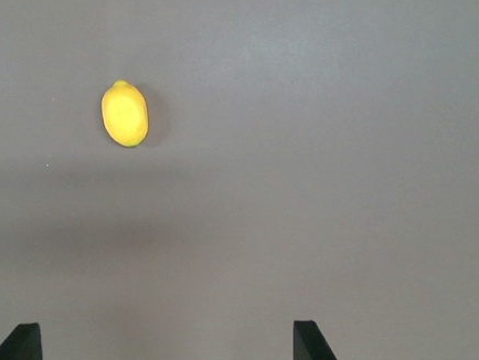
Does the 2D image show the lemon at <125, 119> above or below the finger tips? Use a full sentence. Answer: In the 2D image, the lemon at <125, 119> is above the finger tips.
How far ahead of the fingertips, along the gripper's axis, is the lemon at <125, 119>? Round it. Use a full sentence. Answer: The remaining forward travel before the fingers are even with the lemon at <125, 119> is 0.42 metres.
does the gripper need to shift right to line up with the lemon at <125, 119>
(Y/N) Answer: N
